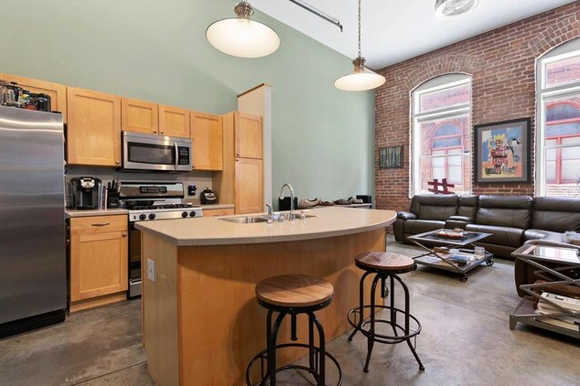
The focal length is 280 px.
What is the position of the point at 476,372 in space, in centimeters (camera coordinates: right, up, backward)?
(117, -113, -176)

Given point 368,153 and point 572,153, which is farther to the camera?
point 368,153

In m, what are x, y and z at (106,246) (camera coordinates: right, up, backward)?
(-1.81, -0.53, -2.77)

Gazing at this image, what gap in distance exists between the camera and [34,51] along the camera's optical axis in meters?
2.90

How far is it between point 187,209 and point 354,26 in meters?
4.35

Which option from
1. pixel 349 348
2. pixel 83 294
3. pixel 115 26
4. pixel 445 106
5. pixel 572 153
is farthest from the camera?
pixel 445 106

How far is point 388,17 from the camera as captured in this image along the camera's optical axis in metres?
4.74

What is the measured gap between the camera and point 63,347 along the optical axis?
6.79 ft

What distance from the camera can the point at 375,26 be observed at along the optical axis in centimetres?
503

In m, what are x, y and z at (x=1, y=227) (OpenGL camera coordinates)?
(-2.24, -0.27, -2.19)

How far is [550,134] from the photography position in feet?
15.4

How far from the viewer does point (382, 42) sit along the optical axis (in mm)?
5603

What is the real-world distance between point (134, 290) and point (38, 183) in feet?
4.39

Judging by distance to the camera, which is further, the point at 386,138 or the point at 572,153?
the point at 386,138

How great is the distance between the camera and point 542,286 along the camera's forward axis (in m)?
2.32

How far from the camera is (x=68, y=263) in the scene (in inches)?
104

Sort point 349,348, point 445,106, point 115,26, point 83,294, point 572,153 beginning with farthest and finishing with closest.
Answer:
point 445,106, point 572,153, point 115,26, point 83,294, point 349,348

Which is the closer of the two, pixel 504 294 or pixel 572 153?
pixel 504 294

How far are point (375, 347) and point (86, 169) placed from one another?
3.42 metres

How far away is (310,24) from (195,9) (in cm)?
202

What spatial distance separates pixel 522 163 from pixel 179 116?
5.60 m

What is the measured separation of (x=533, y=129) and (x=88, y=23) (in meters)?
6.66

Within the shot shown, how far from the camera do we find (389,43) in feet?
18.5
